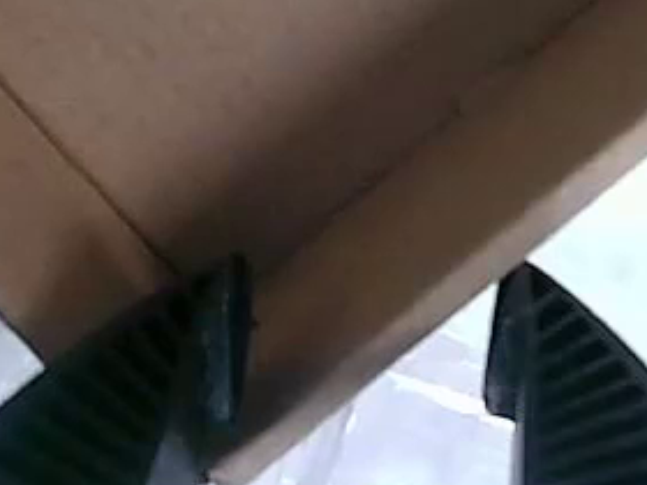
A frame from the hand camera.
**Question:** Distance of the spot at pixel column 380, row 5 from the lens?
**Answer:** 5.7 inches

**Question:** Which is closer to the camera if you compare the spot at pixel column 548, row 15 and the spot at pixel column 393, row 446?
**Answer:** The spot at pixel column 548, row 15

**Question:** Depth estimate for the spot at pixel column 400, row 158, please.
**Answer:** 5.9 inches

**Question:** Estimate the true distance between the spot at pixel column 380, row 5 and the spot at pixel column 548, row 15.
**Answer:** 1.0 inches

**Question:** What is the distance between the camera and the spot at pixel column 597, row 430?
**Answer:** 4.1 inches

